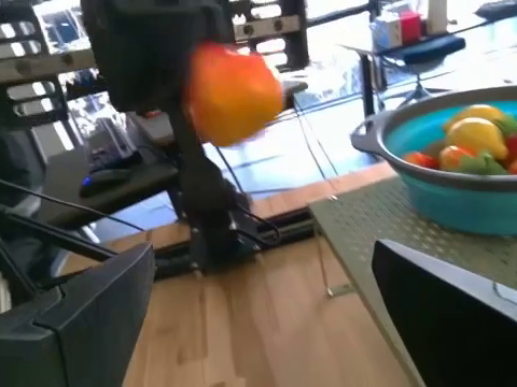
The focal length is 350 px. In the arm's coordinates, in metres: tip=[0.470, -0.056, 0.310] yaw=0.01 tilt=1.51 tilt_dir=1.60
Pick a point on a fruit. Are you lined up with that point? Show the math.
Fruit: pixel (473, 134)
Spot straight below the gripper: below the picture
Offset right in the picture: about 0.186 m
Offset up in the picture: about 0.209 m
Picture right, in the arm's axes = (cos(yaw), sin(yaw)) = (cos(0.01), sin(0.01)) = (1.000, 0.010)
Picture up, in the arm's axes = (-sin(yaw), cos(yaw)) = (-0.010, 1.000)
Move = offset right * picture right + offset up * picture up = 0.186 * (1.000, 0.010) + 0.209 * (-0.010, 1.000) = (0.184, 0.211) m
Target = tip + move = (0.470, -0.056) + (0.184, 0.211) = (0.654, 0.155) m
Length of the move = sqrt(0.184^2 + 0.211^2) = 0.280 m
Lined up (within 0.02 m)? 0.280 >= 0.02, so no
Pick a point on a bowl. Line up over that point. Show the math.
Bowl: pixel (508, 204)
Spot straight below the gripper: below the picture
Offset right in the picture: about 0.170 m
Offset up in the picture: about 0.139 m
Picture right, in the arm's axes = (cos(yaw), sin(yaw)) = (cos(0.01), sin(0.01)) = (1.000, 0.010)
Picture up, in the arm's axes = (-sin(yaw), cos(yaw)) = (-0.010, 1.000)
Move = offset right * picture right + offset up * picture up = 0.170 * (1.000, 0.010) + 0.139 * (-0.010, 1.000) = (0.169, 0.141) m
Target = tip + move = (0.470, -0.056) + (0.169, 0.141) = (0.639, 0.085) m
Length of the move = sqrt(0.169^2 + 0.141^2) = 0.220 m
Already lined up (within 0.02 m)? 0.220 >= 0.02, so no
